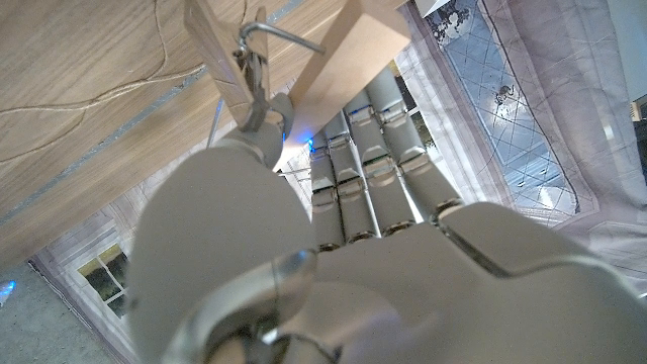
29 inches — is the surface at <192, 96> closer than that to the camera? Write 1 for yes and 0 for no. 1
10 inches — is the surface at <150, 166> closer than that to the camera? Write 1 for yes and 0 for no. 0
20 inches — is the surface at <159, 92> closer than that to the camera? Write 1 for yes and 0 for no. 1
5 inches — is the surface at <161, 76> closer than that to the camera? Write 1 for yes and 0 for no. 0
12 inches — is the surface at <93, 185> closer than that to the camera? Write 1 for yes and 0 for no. 0
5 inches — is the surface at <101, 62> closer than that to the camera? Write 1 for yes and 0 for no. 0
